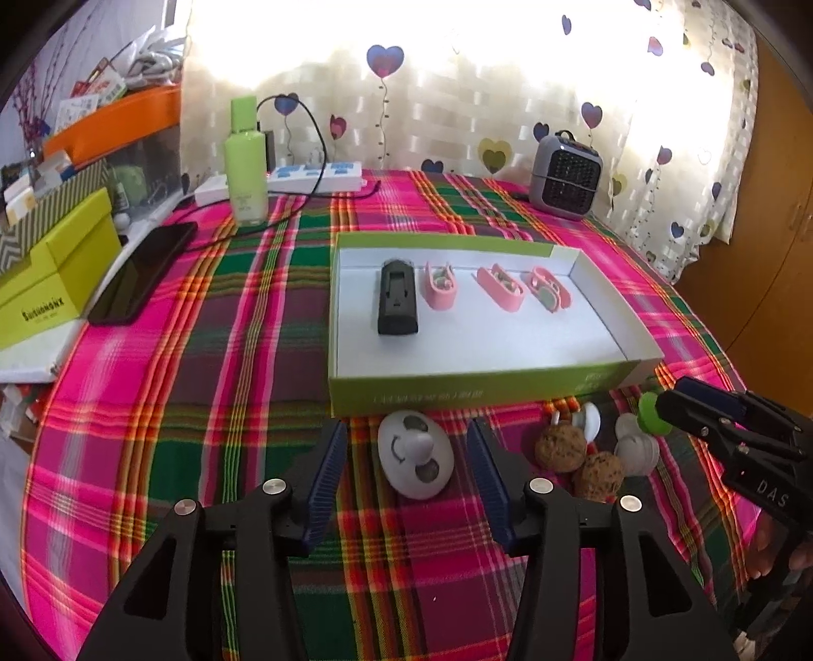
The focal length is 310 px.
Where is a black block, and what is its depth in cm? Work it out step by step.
Pixel: (398, 303)
Opposite edges: (378, 297), (416, 297)
Apparent size = 416 - 378 = 38 px
True size ≈ 2.5 cm
Depth = focal length * true size / apparent size = 310 * 2.5 / 38 = 20.4 cm
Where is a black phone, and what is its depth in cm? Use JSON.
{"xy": [143, 272], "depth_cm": 22.3}
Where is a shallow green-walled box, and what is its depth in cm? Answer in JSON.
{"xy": [478, 389], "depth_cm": 16.2}
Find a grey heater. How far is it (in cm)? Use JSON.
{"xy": [564, 178], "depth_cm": 38.8}
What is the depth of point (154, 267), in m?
0.23
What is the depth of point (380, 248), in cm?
25.0
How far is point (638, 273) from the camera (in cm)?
35.3
